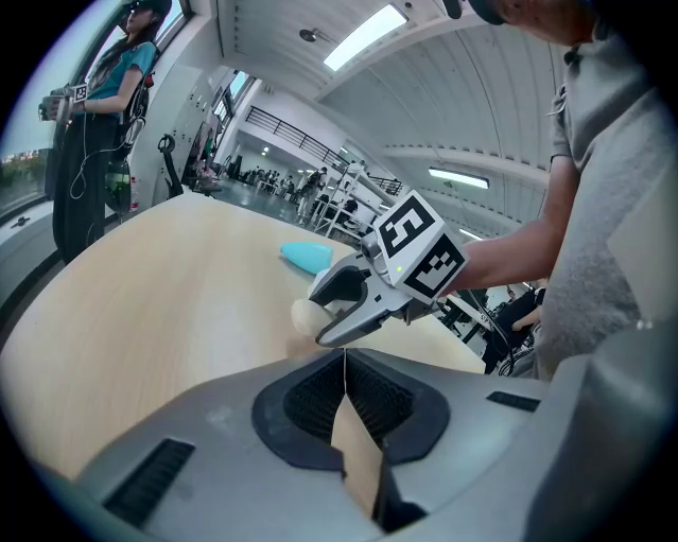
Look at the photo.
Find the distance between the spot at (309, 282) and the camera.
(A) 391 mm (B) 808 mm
A
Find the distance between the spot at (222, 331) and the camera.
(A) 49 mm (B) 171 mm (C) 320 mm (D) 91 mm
B
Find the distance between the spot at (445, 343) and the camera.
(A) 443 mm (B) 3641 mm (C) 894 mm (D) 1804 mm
A
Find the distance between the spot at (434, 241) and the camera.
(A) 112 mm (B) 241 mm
A
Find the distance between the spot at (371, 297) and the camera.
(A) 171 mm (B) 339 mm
A
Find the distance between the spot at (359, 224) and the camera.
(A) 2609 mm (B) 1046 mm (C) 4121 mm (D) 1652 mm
C
